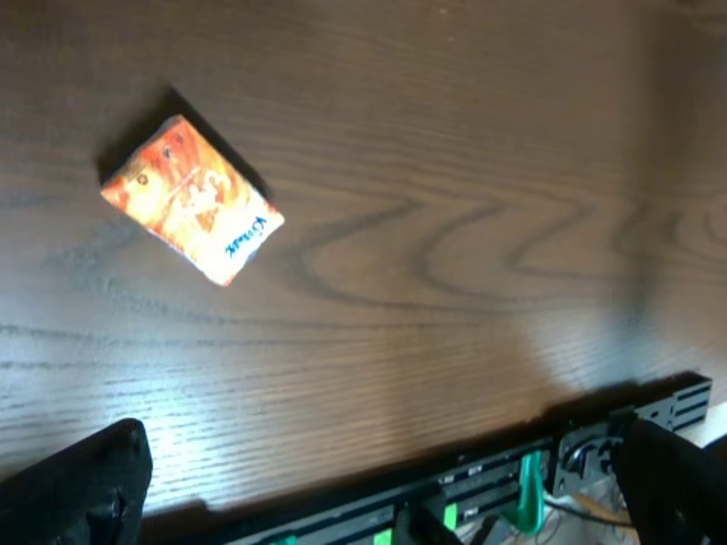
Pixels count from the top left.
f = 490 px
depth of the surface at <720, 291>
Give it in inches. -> 23.8 inches
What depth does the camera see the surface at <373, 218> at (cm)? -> 33.1 centimeters
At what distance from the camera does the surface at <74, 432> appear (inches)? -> 10.5 inches
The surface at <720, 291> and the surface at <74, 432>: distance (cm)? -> 69.9 centimeters
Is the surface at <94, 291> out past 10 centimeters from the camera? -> yes
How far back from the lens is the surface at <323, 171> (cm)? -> 30.6 centimeters
